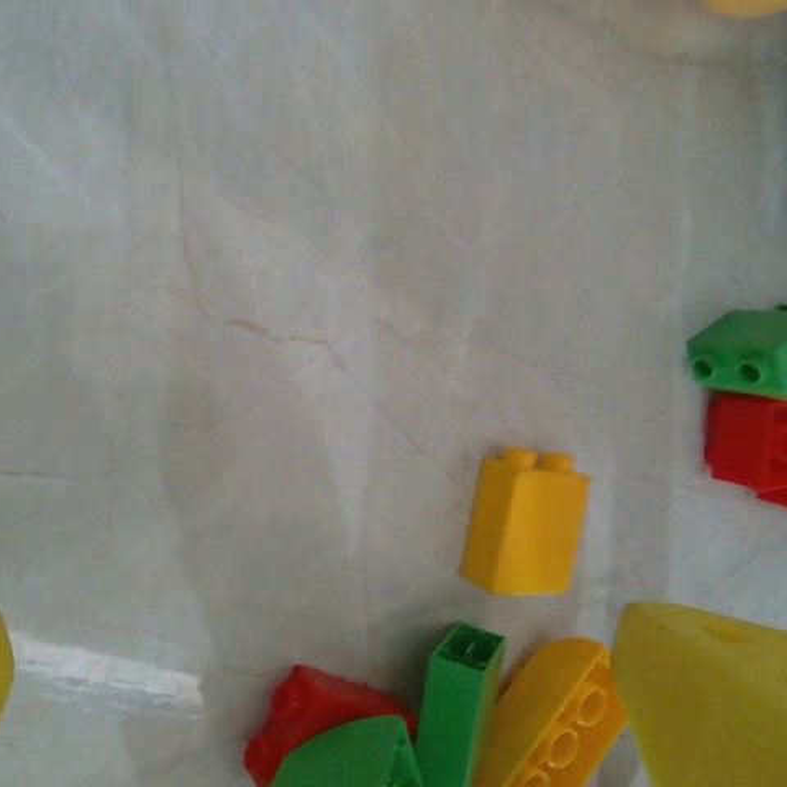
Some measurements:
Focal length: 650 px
(1) From the camera's view, to reach the yellow brick at 525,522, which way must the red brick at 315,722 travel horizontally?
A. left
B. right
Solution: B. right
(2) At a 70 mm opening, is the yellow brick at 525,522 narrow enough for the gripper fingers?
A. Yes
B. No
Solution: A. Yes
(3) Compared with the yellow brick at 525,522, is the red brick at 315,722 down or up in the picture?
A. down
B. up
Solution: A. down
